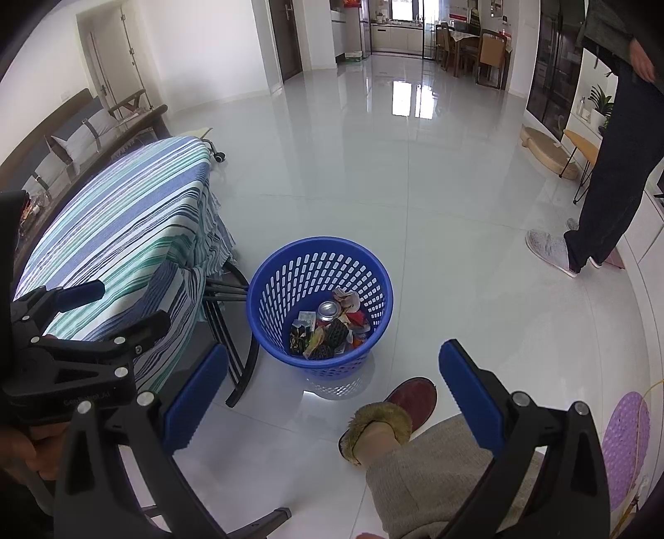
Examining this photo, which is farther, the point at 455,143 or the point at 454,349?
the point at 455,143

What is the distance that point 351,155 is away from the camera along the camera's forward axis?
113.5cm

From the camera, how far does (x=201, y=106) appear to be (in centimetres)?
215.5

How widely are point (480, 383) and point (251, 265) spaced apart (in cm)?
78.5

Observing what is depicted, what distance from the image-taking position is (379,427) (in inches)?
16.56

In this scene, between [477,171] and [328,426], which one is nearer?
[328,426]

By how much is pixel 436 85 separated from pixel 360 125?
1717 millimetres

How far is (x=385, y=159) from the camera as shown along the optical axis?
3.614 feet

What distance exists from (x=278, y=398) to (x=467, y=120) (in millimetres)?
2037

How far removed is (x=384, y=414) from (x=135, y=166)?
29.65 inches

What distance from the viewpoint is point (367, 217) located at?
2.859ft

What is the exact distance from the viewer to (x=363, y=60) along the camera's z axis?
10.147 ft

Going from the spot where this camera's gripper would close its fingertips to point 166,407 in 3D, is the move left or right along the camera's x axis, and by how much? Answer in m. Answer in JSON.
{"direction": "left", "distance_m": 0.053}

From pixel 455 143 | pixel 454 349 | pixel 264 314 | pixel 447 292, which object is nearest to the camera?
pixel 454 349

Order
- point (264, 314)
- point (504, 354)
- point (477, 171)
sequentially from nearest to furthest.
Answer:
point (264, 314) < point (504, 354) < point (477, 171)

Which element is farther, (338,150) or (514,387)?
(338,150)

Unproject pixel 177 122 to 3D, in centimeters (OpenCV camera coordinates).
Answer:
(-165.0, -163.3, 199.1)

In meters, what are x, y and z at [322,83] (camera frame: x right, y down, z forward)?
(-0.105, -2.046, 2.153)

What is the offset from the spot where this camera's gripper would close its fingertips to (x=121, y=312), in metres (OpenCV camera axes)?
(-0.212, 0.001, 0.060)

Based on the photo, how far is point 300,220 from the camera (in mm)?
889

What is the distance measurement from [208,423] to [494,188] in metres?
1.384

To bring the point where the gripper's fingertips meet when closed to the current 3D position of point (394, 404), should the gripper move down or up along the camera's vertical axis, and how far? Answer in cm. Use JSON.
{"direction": "down", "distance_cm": 22.7}

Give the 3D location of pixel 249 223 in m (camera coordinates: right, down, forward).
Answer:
(-0.310, -0.197, 0.909)

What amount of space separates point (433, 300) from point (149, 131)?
1.309 meters

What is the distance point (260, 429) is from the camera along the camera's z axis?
506mm

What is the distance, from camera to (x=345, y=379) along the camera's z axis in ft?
1.865

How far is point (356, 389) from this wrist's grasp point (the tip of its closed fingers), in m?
0.483
